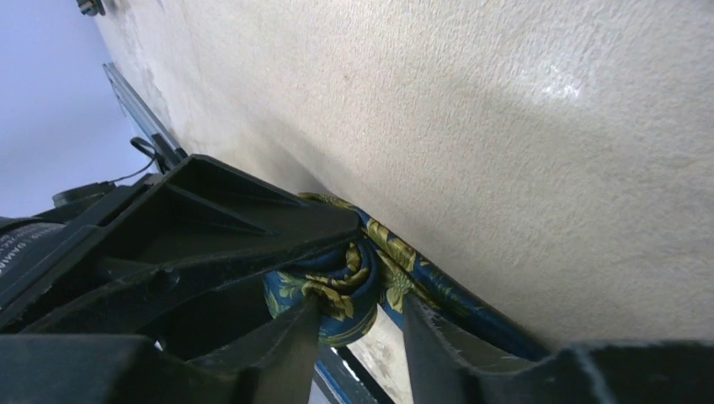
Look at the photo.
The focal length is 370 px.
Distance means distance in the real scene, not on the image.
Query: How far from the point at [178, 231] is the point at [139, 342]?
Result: 4.9 in
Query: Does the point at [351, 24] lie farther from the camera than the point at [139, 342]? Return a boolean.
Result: true
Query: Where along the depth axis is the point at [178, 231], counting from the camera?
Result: 5.7 in
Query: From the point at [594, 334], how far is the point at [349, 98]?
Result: 4.2 in
